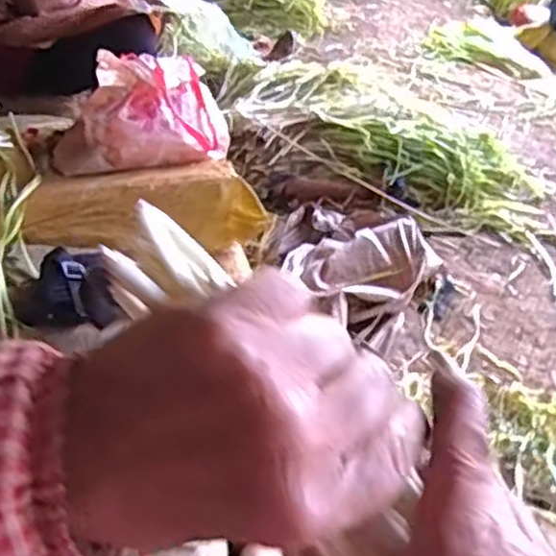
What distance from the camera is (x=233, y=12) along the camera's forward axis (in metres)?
2.457

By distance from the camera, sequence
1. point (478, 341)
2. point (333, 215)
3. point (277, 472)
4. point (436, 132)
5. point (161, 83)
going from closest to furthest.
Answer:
point (277, 472)
point (161, 83)
point (478, 341)
point (333, 215)
point (436, 132)

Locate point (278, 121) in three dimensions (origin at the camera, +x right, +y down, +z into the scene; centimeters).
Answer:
(0.2, -33.7, 164.1)

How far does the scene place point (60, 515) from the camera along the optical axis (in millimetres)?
232

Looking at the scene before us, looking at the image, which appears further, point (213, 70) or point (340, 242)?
point (213, 70)

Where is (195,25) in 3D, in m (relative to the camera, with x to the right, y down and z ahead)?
(-0.224, -0.684, 2.043)

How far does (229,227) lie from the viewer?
1238mm

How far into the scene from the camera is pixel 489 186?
1807mm

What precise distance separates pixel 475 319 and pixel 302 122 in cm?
56.6

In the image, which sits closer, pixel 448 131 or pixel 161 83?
pixel 161 83

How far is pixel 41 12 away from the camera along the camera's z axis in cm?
145.1

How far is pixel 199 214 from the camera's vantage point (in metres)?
1.204

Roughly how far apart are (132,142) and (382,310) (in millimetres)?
499

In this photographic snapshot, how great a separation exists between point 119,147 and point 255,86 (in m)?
0.737

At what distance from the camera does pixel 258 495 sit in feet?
0.740

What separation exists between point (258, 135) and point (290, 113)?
110 mm

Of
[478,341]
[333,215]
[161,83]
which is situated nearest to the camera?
[161,83]

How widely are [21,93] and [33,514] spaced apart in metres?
1.436

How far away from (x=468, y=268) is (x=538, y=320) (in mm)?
177

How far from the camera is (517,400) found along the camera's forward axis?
1206 millimetres

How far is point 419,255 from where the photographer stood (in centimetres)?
141.0

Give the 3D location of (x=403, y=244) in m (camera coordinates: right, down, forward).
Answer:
(0.232, -0.063, 1.424)

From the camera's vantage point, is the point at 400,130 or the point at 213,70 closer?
the point at 400,130
